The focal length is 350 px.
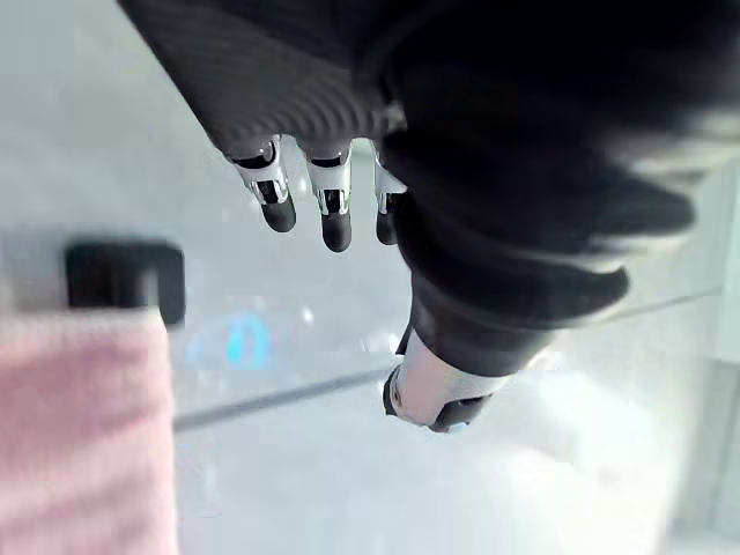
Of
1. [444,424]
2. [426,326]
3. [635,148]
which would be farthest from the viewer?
[444,424]

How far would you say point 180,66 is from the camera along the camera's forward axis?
70mm

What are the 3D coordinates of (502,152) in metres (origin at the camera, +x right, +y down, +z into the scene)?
(0.019, -0.022, 0.054)

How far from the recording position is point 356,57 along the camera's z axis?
61 mm

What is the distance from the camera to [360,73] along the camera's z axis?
64mm

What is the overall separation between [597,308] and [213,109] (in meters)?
0.095

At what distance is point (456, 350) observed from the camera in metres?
0.086

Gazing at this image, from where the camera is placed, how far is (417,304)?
0.293ft

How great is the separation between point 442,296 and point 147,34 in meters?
0.079

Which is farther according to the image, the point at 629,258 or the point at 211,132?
the point at 211,132

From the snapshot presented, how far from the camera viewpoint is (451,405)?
0.358ft

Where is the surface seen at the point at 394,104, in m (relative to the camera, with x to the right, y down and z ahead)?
(0.003, -0.036, 0.067)

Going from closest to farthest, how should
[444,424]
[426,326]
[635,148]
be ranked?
1. [635,148]
2. [426,326]
3. [444,424]

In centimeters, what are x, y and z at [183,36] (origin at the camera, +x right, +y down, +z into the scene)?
(-3.5, -4.6, 6.3)

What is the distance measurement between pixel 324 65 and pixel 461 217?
3.8 centimetres

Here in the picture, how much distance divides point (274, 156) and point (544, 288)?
105mm

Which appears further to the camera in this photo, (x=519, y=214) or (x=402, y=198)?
(x=402, y=198)

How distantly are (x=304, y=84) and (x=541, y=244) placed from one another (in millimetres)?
55

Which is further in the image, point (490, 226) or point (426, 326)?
point (426, 326)

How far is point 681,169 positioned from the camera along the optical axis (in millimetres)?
50

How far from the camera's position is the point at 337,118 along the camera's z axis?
2.97 inches

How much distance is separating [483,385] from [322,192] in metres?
0.107

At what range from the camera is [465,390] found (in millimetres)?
100
